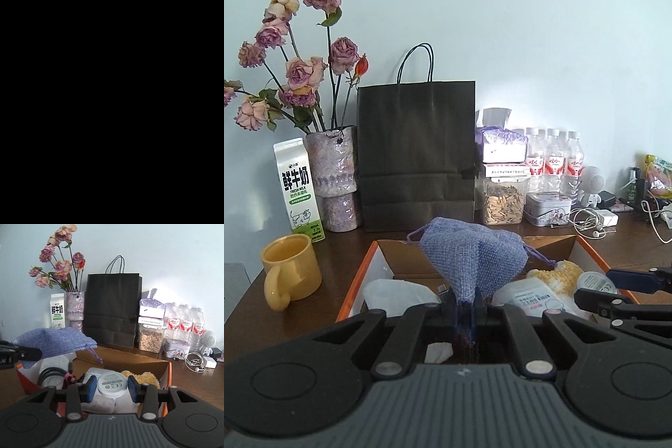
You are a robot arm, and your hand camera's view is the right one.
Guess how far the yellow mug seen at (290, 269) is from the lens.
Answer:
13.1 in
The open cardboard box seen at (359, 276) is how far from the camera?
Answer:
11.8 in
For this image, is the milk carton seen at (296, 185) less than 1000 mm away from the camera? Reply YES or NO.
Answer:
YES
